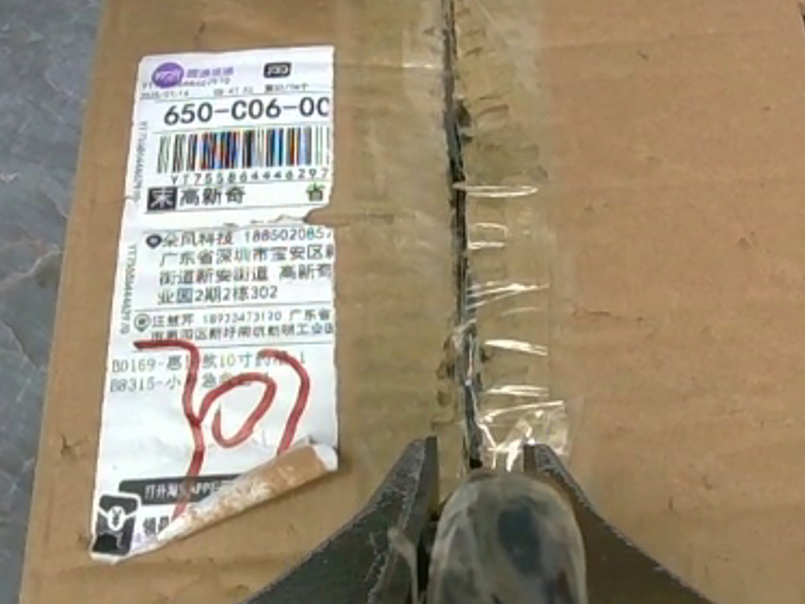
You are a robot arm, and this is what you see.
Query: If one sentence says the box at (587, 213) is not left of centre and another says the box at (587, 213) is not right of centre, which sentence is wrong, the first or the second?
Result: the second
Query: If the gripper is at the image centre, which way, right or left, must it move in the image to reach the box at (587, 213)?
Result: right
